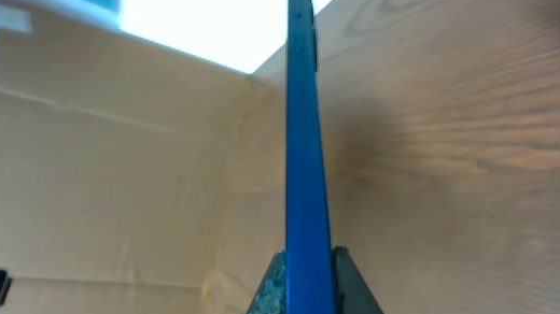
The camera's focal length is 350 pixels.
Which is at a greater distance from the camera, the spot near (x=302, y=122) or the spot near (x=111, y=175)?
the spot near (x=111, y=175)
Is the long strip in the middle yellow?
No, the long strip in the middle is blue.
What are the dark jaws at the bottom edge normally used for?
Gripping and holding objects
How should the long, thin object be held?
Grip it gently but firmly near its middle, so it doesn't bend or slip.
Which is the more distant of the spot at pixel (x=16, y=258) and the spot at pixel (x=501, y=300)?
the spot at pixel (x=16, y=258)
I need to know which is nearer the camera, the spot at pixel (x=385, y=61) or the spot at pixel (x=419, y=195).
the spot at pixel (x=419, y=195)
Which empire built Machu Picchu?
The Inca Empire built Machu Picchu in the 15th century.
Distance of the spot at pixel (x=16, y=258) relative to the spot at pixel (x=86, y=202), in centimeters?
about 16.1 centimetres
